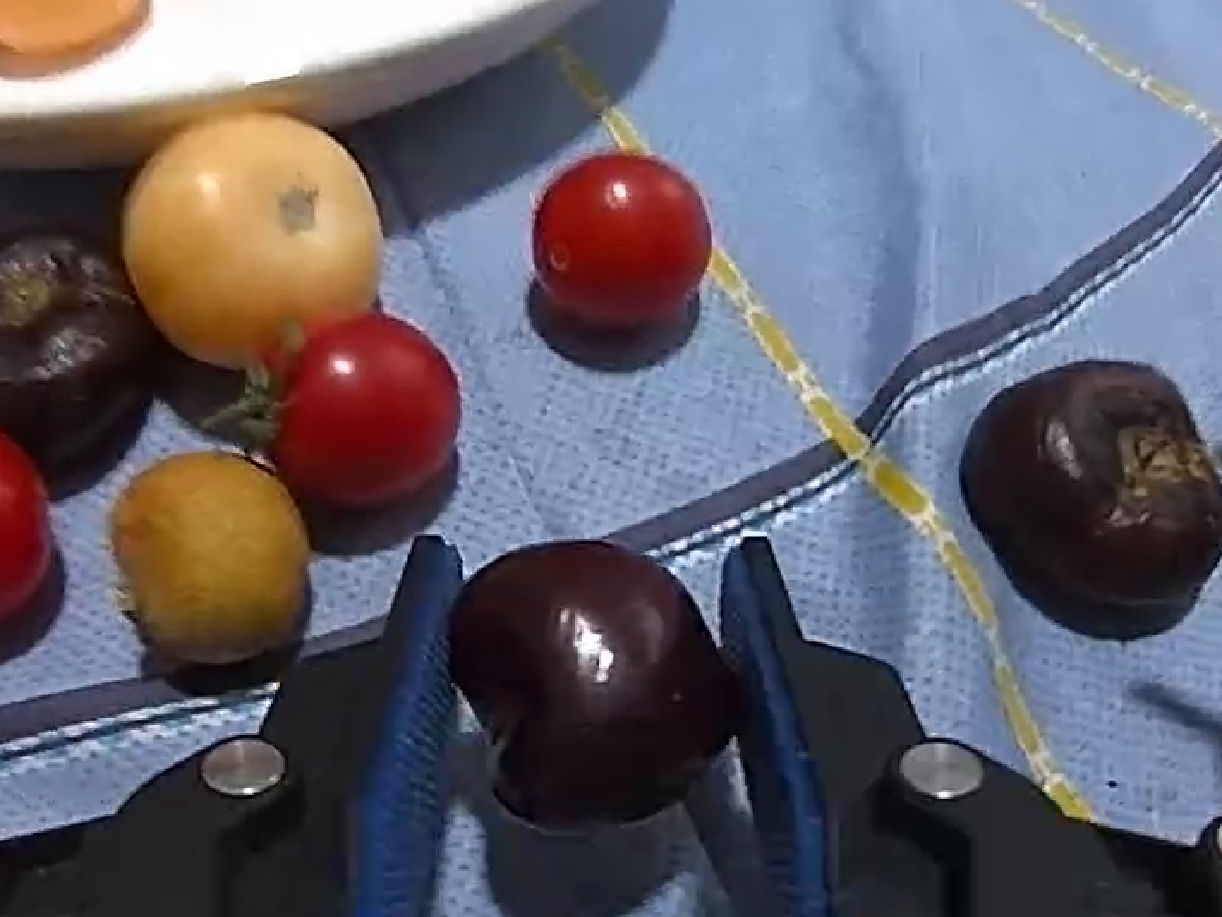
If a sensor reports each object's distance from the lens in meters, which reading would be higher, the lone red tomato seen at (618, 237) or the smooth dark purple fruit seen at (592, 684)?
Answer:
the lone red tomato
Trimming the picture strip by strip from its bottom, does the smooth dark purple fruit seen at (592, 684) survive longer than the lone red tomato seen at (618, 237)?
Answer:
no
If pixel size alone were used to judge real size, would that method underestimate or overestimate the smooth dark purple fruit seen at (592, 684) relative to the lone red tomato seen at (618, 237)?
Answer:
overestimate
